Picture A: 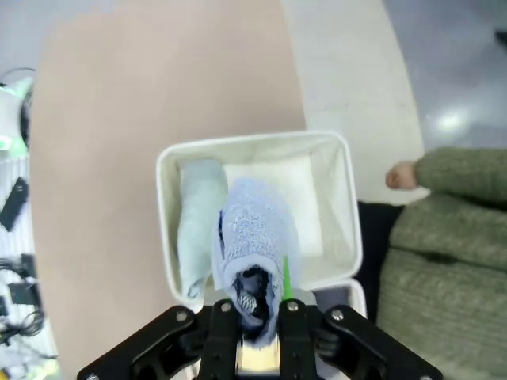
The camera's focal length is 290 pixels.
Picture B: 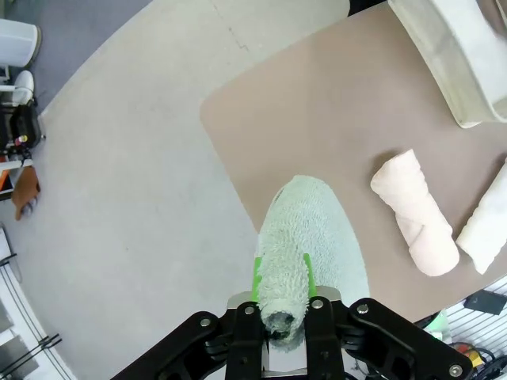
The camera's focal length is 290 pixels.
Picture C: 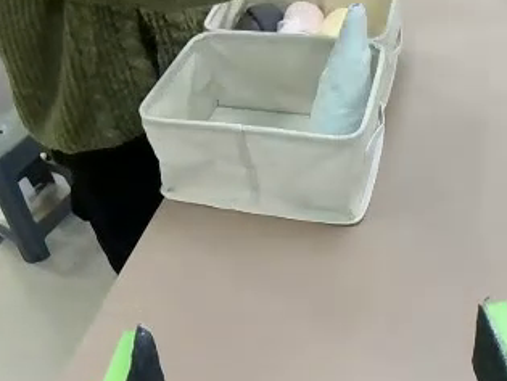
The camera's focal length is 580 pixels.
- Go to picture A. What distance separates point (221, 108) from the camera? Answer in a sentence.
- The camera is 538 mm from point (221, 108).
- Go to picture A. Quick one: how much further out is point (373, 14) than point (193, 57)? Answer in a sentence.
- The gap is 1130 mm.
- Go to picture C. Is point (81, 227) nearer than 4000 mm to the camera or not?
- yes
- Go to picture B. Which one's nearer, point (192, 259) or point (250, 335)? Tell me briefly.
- Point (250, 335).
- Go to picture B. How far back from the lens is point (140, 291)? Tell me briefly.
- Somewhere near 1701 mm.
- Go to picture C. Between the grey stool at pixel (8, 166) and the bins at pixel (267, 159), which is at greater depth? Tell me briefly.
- The grey stool, by depth.
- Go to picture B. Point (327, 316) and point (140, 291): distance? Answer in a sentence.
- My estimate is 1845 mm.
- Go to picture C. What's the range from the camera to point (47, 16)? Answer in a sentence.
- It's roughly 638 mm from the lens.
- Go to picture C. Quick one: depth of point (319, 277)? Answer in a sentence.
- I'd estimate 675 mm.
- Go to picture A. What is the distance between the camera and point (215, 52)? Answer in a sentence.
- That's 547 mm.
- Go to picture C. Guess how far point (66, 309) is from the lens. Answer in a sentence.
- That's 1665 mm.
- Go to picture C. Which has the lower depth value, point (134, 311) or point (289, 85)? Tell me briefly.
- Going with point (134, 311).
